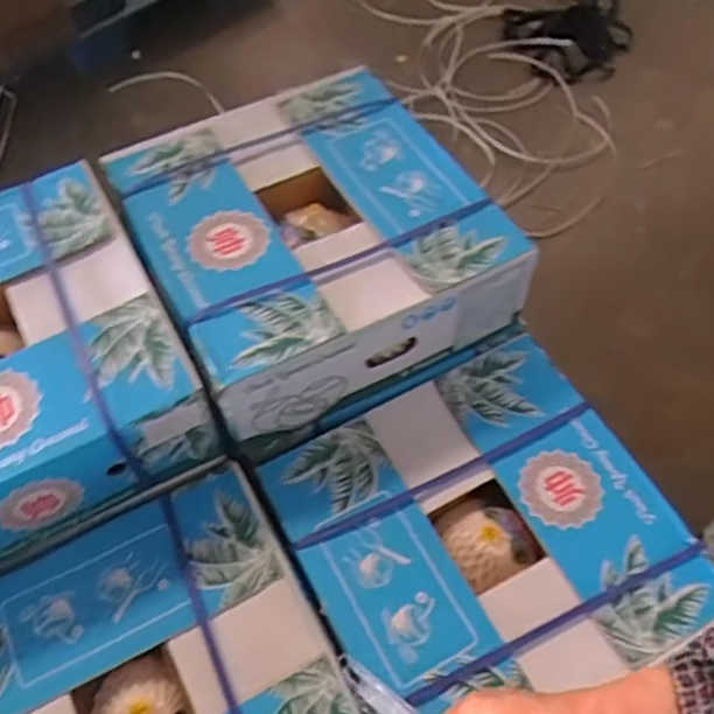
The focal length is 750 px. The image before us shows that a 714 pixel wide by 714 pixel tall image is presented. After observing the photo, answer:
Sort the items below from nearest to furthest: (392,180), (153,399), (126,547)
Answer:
(153,399), (126,547), (392,180)

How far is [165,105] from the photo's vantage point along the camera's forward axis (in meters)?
1.887

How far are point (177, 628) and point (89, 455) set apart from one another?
0.758 feet

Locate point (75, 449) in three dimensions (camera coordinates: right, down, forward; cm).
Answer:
(-31.1, 10.2, 82.5)

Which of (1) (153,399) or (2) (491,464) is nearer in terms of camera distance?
(1) (153,399)

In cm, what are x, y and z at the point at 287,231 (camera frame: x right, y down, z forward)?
(-9.4, -17.1, 101.7)

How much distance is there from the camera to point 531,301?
5.654 ft

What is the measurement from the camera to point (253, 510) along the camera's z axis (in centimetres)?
95.0

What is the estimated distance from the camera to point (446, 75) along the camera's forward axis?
6.308 ft

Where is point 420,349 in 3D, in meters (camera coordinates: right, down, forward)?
(0.084, -0.010, 0.992)

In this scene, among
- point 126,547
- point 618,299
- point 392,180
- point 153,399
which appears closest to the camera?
point 153,399

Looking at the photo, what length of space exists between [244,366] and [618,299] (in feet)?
3.879

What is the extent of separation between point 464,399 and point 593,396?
0.793 m

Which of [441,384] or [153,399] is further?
[441,384]

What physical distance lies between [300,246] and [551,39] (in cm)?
127.2

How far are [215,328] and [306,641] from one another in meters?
0.378

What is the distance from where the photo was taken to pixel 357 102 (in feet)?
3.600

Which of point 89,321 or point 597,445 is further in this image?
point 597,445

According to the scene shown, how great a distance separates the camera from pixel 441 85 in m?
1.931

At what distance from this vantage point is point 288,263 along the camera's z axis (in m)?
0.955

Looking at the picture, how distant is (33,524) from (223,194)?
478mm

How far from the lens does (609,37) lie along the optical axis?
1959 millimetres

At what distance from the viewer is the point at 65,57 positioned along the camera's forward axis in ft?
5.966
